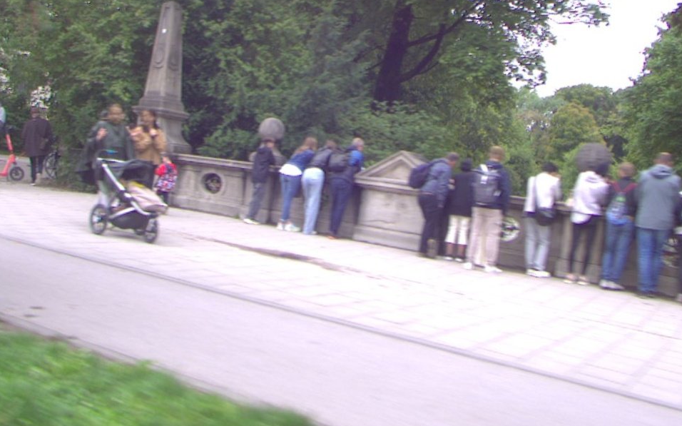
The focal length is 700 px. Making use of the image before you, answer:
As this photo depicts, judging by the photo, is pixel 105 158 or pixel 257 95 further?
pixel 257 95

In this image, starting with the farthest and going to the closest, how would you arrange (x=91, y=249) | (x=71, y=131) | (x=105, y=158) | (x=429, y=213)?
1. (x=71, y=131)
2. (x=429, y=213)
3. (x=105, y=158)
4. (x=91, y=249)

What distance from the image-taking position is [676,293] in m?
9.65

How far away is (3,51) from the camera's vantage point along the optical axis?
588 inches

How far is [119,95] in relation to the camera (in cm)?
1451

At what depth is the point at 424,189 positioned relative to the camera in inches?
428

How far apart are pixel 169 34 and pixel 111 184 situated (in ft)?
20.3

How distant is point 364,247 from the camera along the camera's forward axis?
11.2m

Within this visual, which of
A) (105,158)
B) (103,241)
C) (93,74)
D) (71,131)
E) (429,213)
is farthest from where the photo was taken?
(71,131)

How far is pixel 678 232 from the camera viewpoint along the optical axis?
31.4 feet

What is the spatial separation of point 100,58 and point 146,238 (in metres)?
6.78

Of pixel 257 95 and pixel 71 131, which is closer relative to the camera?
pixel 257 95

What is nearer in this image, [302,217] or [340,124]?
[302,217]

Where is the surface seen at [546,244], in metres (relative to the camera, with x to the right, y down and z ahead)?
(2.96, 0.43, 10.28)

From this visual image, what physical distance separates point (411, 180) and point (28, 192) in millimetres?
8195

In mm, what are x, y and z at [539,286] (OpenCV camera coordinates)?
(2565, 905, 9221)

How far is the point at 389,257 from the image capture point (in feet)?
34.2

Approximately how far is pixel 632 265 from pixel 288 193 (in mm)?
5623

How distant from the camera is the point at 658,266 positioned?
939cm

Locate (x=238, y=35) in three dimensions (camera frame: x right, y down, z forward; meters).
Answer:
(-2.36, -3.92, 15.85)

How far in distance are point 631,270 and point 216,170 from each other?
25.5ft

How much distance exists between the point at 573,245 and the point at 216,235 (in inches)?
208

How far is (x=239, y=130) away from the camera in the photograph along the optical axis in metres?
14.9
